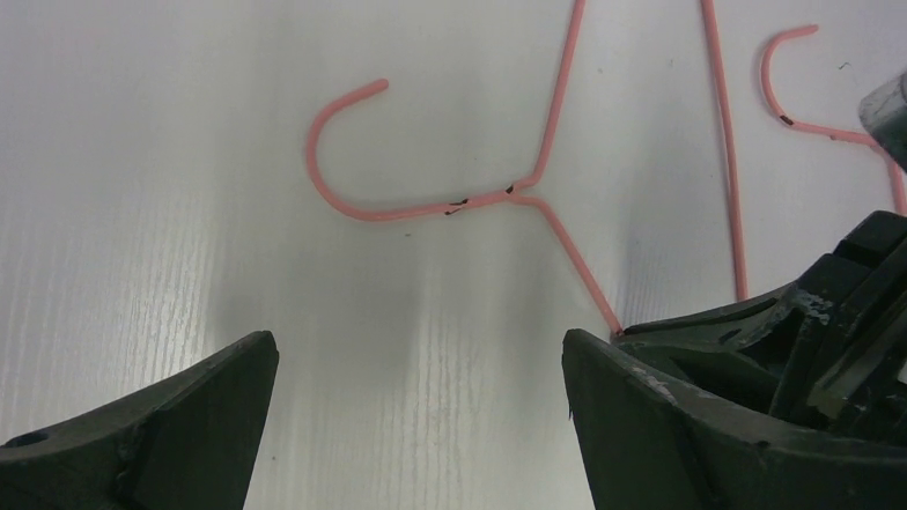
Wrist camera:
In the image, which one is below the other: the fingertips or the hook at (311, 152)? the fingertips
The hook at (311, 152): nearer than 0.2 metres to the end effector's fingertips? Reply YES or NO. YES
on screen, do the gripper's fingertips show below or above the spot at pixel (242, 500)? above
